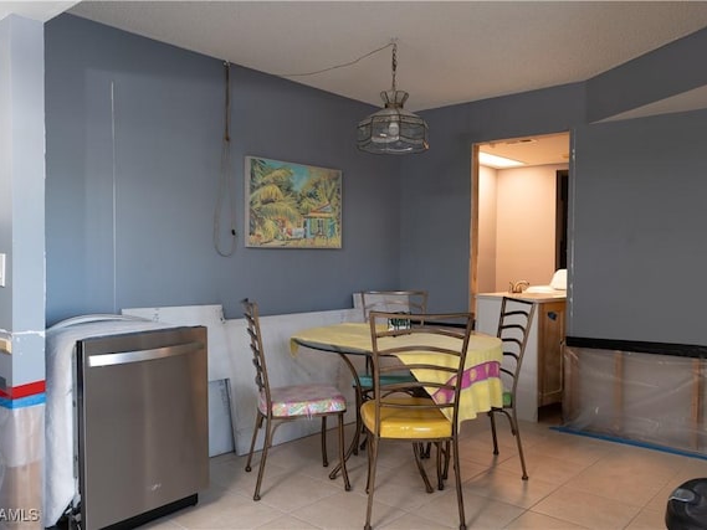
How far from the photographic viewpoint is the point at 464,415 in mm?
2665

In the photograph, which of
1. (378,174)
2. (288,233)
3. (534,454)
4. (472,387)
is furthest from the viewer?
(378,174)

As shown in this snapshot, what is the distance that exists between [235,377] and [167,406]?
1.09 metres

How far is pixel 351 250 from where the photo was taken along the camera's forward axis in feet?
16.1

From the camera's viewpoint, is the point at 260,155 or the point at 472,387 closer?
the point at 472,387

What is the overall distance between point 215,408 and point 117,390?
4.09ft

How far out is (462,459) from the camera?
11.6 ft

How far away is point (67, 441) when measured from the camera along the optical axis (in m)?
2.36

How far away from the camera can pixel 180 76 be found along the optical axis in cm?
362

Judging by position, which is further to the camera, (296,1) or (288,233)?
(288,233)

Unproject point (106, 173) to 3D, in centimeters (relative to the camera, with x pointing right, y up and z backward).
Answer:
(-142, 53, -328)

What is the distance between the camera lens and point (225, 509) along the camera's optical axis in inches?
110

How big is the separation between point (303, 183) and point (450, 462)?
89.8 inches

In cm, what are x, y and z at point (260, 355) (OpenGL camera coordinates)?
(-48, -47, -293)

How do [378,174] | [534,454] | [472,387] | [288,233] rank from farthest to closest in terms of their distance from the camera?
[378,174] → [288,233] → [534,454] → [472,387]

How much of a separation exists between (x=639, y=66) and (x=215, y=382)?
3.48 metres

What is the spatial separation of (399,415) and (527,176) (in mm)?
4650

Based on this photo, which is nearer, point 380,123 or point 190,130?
point 380,123

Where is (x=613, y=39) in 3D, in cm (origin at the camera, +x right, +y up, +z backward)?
(158, 138, -348)

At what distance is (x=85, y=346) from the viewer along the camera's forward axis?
2336 mm

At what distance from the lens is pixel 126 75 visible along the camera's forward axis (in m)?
3.37

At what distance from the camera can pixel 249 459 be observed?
10.8ft

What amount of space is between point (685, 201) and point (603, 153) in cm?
67
